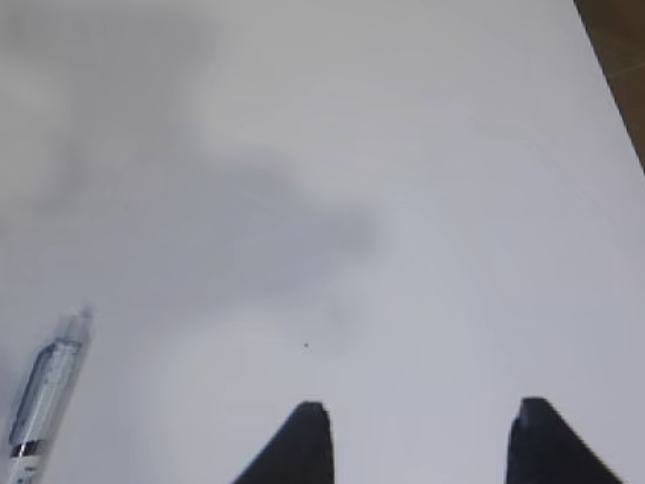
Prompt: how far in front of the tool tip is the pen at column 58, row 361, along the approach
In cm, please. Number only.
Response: 18.3

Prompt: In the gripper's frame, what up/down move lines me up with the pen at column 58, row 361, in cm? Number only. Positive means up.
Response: -9.9

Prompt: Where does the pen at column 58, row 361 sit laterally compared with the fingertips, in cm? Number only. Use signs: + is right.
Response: -15.2

